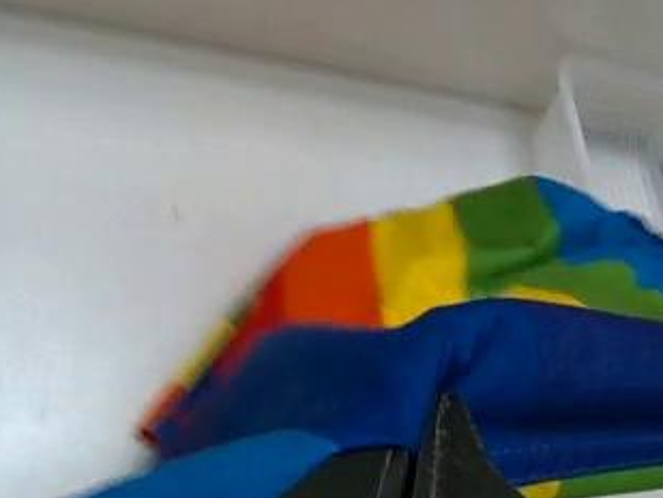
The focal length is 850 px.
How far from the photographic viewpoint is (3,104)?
2.257ft

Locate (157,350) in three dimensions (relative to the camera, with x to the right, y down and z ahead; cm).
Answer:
(-12.8, 7.8, 65.5)

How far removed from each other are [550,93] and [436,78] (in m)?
0.145

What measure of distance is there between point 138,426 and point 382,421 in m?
0.531

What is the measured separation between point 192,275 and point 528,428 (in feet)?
1.809

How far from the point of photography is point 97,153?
0.705m

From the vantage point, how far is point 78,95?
2.364 ft

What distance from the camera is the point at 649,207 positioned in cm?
99.0

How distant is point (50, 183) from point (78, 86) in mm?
93

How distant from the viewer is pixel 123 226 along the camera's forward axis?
68.8cm

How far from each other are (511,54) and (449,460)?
31.72 inches

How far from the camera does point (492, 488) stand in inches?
3.68

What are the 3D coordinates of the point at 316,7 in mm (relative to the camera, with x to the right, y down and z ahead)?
(-10, -209, 760)

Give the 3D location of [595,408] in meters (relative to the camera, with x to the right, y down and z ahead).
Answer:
(0.056, 0.034, 0.172)

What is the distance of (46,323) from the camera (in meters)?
0.629

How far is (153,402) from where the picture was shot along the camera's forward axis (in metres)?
0.636

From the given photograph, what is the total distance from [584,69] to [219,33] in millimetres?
373

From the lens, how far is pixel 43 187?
67.3cm
